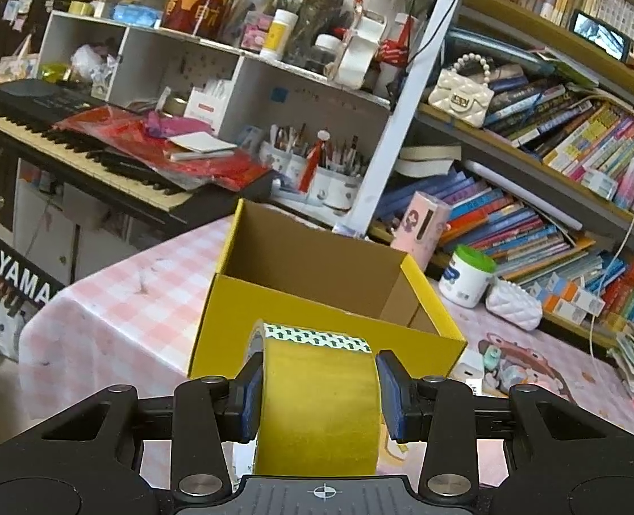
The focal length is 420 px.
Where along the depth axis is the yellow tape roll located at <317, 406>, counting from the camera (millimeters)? around 113 millimeters
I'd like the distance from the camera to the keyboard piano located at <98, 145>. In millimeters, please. around 752 millimeters
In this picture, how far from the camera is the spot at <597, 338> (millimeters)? around 848 millimeters
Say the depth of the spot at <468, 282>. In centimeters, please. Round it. around 79 centimeters
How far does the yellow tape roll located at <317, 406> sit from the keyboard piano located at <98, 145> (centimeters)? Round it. around 82 centimeters
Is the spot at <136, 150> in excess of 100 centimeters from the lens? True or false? false
